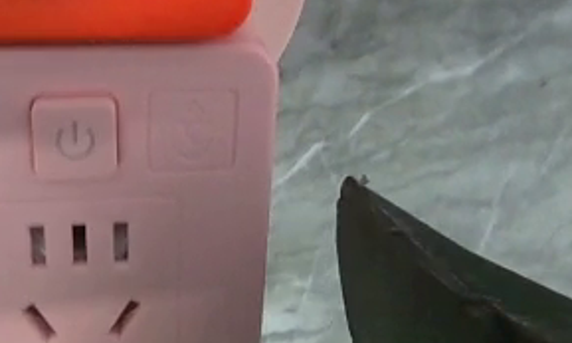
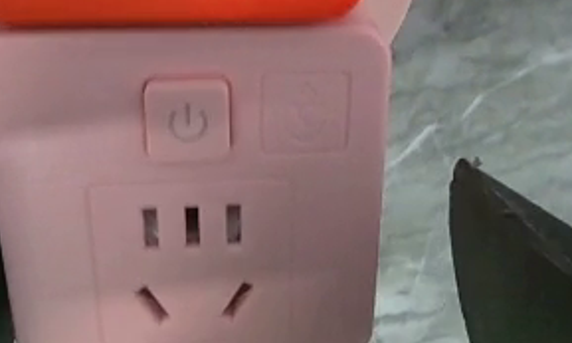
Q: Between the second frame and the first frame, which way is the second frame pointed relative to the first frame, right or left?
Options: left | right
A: left
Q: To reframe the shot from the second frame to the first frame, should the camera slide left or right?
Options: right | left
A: right
